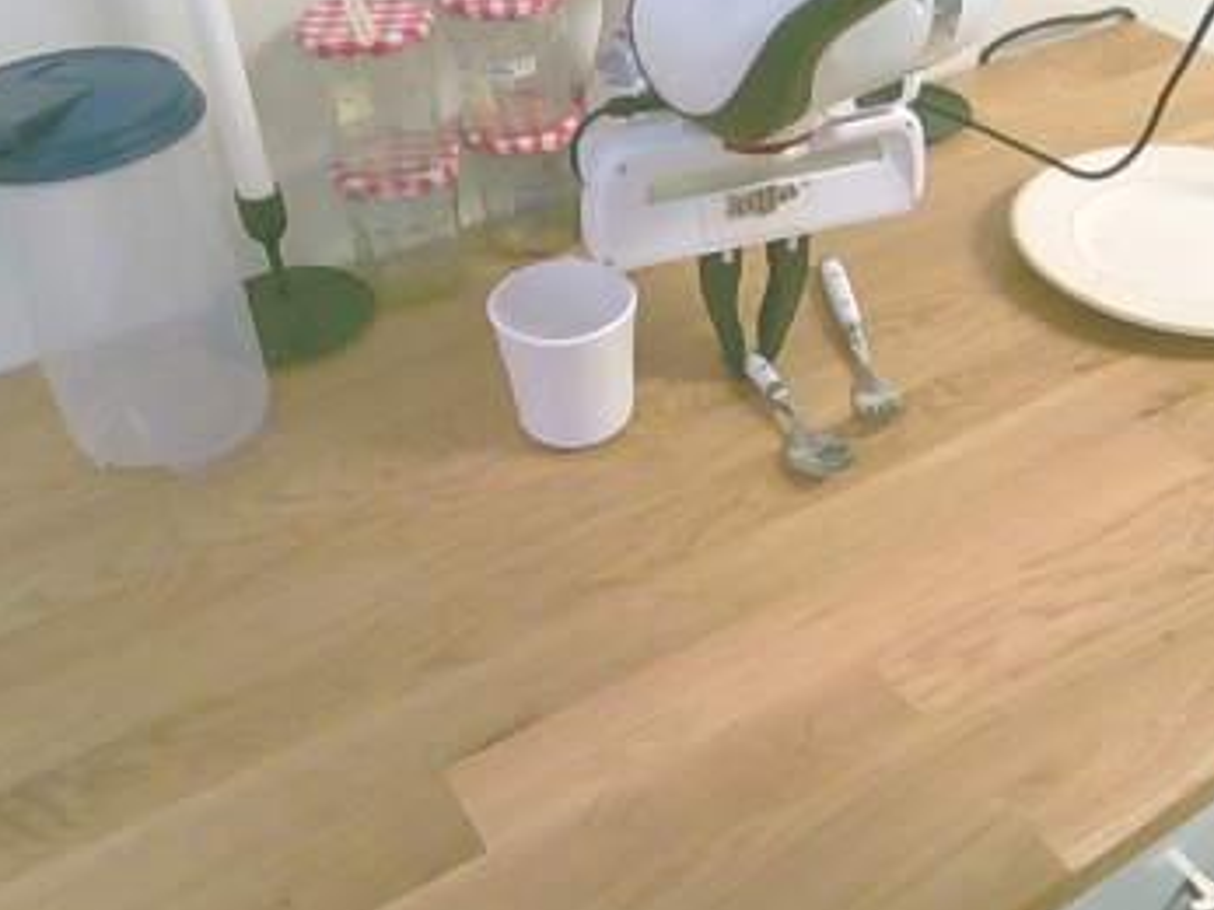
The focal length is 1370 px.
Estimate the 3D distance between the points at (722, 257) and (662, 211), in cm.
5.5
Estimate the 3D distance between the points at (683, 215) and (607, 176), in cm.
5.2
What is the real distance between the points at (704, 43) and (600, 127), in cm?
17.5
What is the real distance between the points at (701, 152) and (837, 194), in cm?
9.2
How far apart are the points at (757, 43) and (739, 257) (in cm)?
25.4
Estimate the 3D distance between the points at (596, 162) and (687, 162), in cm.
4.9
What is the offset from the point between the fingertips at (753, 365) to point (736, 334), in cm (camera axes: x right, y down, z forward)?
-1.0, -1.9, -3.3
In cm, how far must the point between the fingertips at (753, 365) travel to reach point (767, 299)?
4.8
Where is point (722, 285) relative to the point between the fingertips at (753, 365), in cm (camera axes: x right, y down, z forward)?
-1.8, -4.6, -5.7
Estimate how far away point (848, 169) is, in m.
0.78
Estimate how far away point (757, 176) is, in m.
0.76
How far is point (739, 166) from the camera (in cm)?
75.3
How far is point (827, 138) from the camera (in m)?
0.75
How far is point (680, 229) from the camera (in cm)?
75.8
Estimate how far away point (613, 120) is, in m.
0.72
